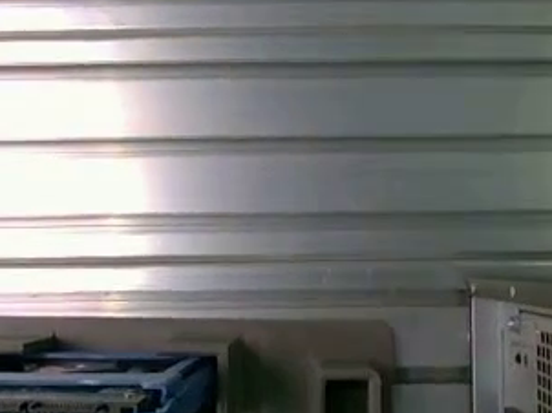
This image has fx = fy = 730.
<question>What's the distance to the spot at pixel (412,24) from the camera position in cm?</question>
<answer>38.1 cm</answer>
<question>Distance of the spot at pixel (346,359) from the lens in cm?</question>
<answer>36.2 cm</answer>
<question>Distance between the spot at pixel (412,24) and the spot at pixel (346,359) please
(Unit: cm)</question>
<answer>17.7 cm</answer>
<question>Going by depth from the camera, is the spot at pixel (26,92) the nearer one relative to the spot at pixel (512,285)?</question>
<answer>no</answer>
